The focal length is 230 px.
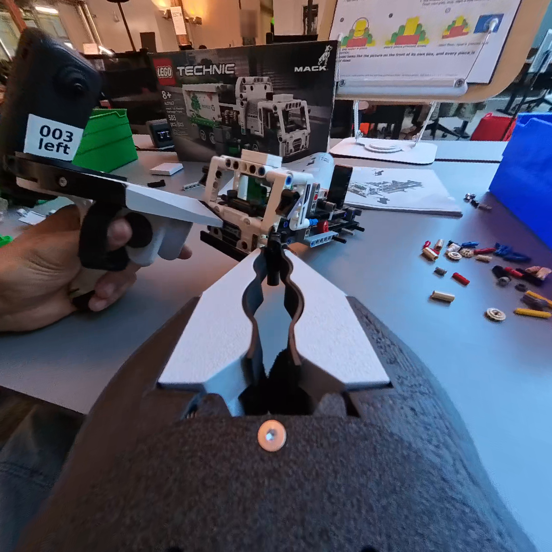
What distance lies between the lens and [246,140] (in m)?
0.488

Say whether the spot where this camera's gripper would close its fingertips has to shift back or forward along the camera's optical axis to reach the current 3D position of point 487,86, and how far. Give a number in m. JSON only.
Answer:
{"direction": "forward", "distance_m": 0.220}

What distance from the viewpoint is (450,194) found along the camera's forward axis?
37.3cm

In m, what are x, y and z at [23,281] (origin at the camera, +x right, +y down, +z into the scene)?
(-0.188, 0.004, 0.173)

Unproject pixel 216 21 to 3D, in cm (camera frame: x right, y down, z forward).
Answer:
(-126.6, -542.7, 493.7)

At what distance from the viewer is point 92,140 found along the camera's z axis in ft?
1.536

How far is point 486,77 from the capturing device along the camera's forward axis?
36.7 centimetres

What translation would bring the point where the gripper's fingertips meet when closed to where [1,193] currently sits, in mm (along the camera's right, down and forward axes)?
(-228, -54, 41)

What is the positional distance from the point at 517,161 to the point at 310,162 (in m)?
0.295

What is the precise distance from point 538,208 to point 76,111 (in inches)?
19.24

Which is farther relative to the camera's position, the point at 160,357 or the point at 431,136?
the point at 431,136

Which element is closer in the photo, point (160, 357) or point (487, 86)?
point (160, 357)

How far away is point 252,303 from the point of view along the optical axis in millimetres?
101

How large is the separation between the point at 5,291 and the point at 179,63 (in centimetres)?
48.7

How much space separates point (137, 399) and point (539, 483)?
20.0cm

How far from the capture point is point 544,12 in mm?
336

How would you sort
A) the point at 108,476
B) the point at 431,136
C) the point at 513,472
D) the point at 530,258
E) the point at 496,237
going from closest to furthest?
1. the point at 108,476
2. the point at 513,472
3. the point at 530,258
4. the point at 496,237
5. the point at 431,136

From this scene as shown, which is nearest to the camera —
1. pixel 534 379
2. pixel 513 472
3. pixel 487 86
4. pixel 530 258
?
pixel 513 472

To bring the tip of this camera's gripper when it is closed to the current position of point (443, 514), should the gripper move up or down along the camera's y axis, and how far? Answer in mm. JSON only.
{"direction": "down", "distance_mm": 56}

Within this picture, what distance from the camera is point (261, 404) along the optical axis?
0.155 metres

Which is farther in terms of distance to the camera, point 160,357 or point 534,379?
point 534,379

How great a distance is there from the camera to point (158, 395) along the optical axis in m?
0.061

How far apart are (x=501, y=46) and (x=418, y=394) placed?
576mm

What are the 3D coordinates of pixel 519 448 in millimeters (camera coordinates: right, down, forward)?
(139, 99, 132)

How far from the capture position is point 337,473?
0.044m

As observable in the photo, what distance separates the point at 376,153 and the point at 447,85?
16.5 centimetres

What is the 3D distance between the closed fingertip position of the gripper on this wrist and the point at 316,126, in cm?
39.8
